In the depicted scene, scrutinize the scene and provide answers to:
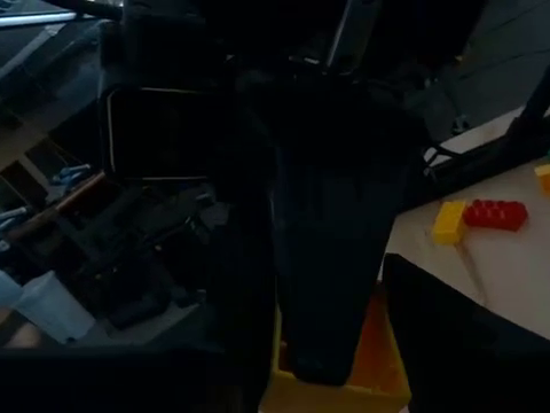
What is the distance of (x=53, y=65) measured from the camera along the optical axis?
428.0 cm

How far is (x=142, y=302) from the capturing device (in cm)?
282.5

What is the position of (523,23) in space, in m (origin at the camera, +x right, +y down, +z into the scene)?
(2.531, -1.867, 3.592)

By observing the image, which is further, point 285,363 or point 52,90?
point 52,90

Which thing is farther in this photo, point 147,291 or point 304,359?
point 147,291

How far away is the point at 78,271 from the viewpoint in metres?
3.10

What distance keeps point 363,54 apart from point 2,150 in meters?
5.26

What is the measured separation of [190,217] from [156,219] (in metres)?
1.26

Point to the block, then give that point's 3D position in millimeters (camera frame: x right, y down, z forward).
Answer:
[372, 356], at (23, 35, 85)

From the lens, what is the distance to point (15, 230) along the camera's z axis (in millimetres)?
3146

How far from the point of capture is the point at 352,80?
0.364 ft

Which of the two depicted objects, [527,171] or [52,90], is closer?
[527,171]

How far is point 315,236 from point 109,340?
329.6 centimetres

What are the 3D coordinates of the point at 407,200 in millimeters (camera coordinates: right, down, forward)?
(214, -10, 586)

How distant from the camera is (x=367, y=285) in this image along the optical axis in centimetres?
8.6

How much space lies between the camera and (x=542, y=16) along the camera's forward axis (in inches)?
135.08

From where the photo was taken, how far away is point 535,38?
3.12 m

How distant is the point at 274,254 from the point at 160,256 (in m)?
2.62
